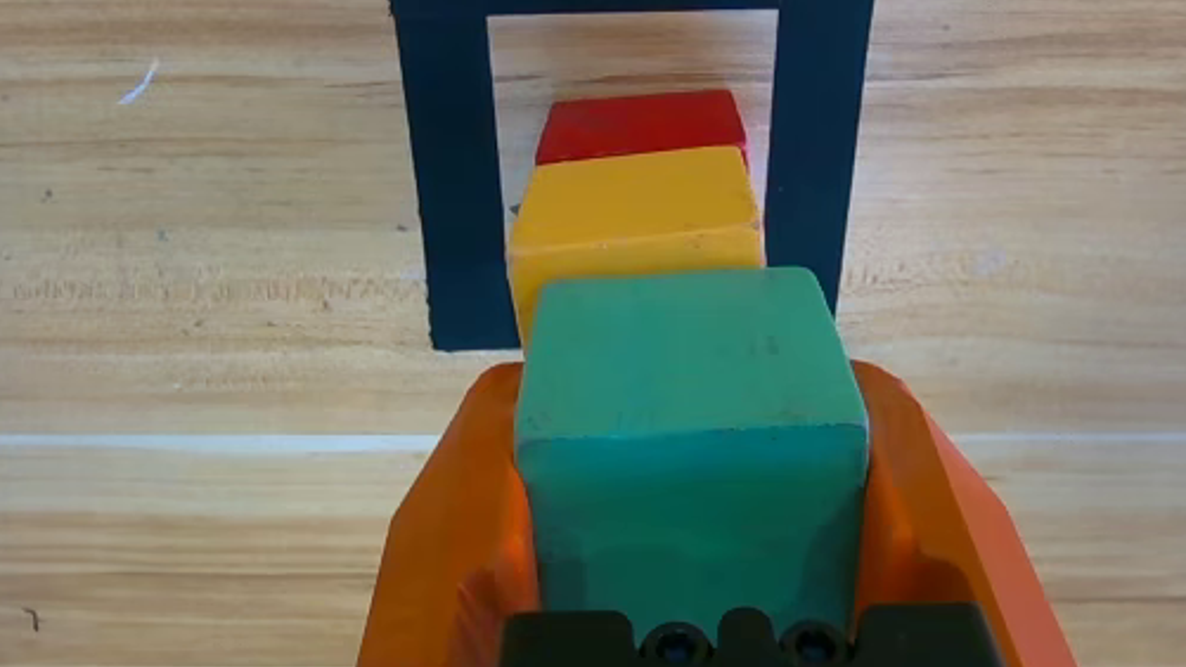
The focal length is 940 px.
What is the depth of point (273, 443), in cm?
25.6
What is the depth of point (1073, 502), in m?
0.264
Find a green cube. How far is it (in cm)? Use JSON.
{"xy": [685, 419], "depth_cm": 11.0}
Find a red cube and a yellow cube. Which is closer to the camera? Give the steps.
Red cube: at (642, 126), depth ≈ 18.7 cm
Yellow cube: at (633, 214), depth ≈ 14.6 cm
Compare the depths: 14.6 < 18.7
Answer: yellow cube
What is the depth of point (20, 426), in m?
0.254
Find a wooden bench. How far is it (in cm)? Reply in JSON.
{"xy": [129, 242], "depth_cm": 22.6}
